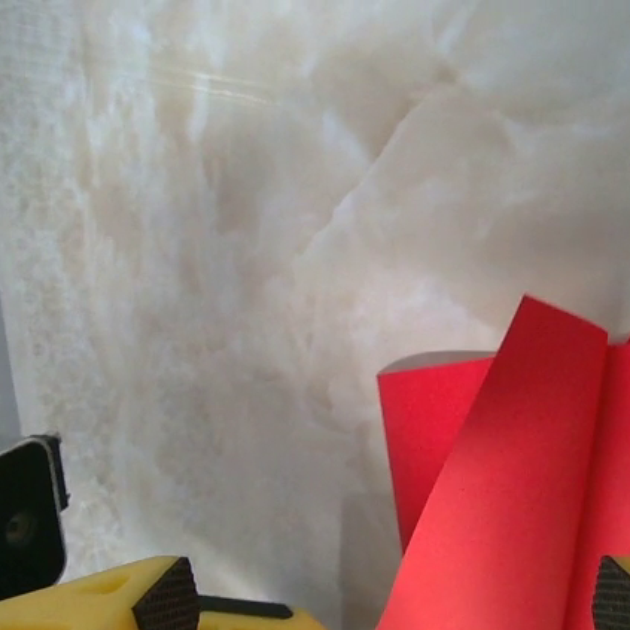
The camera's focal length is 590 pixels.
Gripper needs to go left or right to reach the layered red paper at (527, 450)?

right

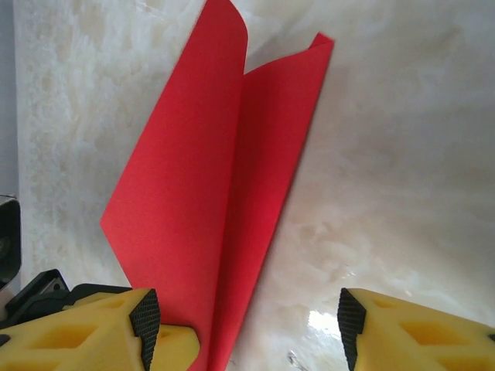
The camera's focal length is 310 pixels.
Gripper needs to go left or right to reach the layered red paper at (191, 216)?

left

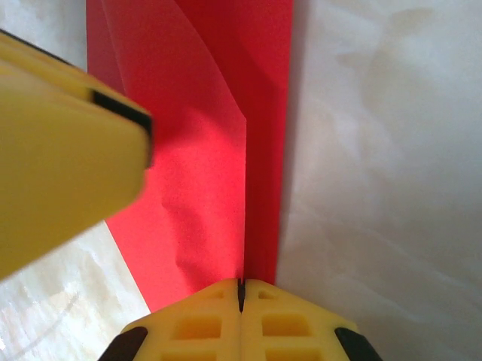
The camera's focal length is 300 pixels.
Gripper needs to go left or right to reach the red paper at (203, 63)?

left

